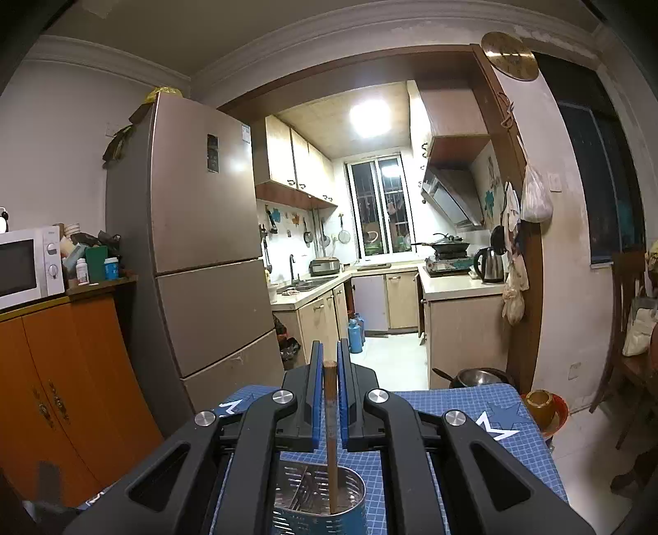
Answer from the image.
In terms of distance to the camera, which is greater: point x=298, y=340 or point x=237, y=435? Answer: point x=298, y=340
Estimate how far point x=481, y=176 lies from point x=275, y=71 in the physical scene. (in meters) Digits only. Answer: 1.58
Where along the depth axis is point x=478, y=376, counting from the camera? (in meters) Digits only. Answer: 1.20
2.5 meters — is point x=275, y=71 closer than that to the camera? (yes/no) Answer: yes
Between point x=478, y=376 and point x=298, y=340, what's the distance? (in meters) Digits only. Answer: 1.17
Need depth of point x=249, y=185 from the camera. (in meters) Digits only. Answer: 1.11
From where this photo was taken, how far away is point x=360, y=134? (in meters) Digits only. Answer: 2.54
